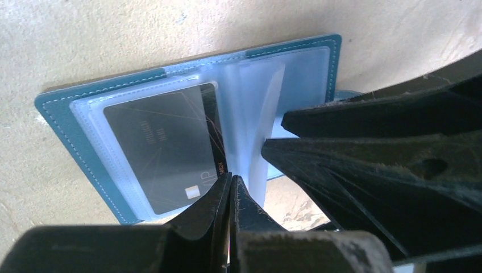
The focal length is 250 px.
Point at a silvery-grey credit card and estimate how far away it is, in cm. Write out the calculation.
Location: (165, 124)
Edges: (128, 161), (222, 139)
Apparent size = sqrt((222 - 128)^2 + (161 - 139)^2) = 97 px
Actual size: about 5.4 cm
Distance = focal length * actual size / apparent size = 250 * 5.4 / 97 = 13.9 cm
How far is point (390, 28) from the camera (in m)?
0.156
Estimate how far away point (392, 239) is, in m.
0.097
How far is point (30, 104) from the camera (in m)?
0.112
